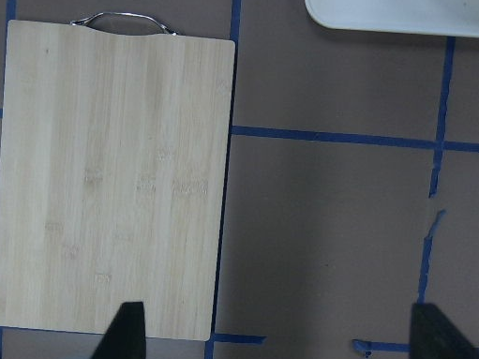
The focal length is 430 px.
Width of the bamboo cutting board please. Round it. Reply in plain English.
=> About 24 cm.
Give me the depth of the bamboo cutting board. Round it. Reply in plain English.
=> It's 47 cm away.
